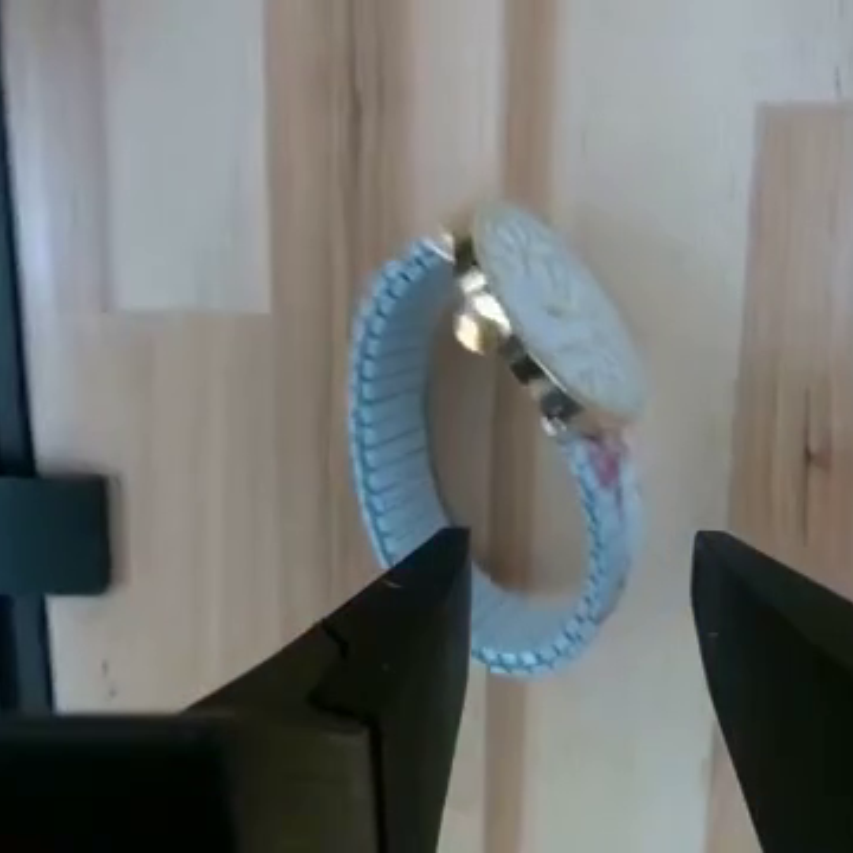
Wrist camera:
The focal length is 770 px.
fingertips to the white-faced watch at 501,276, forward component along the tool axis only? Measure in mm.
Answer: 16
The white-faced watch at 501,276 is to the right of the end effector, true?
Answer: no
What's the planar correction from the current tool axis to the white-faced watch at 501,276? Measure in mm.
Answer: 12 to the left and 37 up
